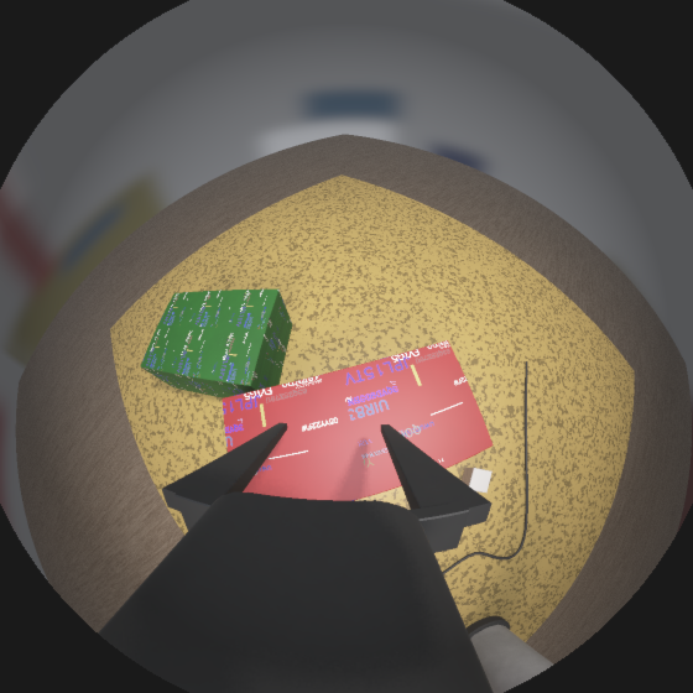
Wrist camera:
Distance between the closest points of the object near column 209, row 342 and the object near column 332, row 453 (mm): 9
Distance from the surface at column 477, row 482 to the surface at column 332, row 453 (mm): 186
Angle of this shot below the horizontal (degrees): 61
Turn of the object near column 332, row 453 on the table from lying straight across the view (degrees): 15
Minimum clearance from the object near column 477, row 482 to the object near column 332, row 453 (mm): 24
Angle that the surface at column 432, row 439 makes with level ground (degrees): 0
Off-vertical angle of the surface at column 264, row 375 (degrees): 0
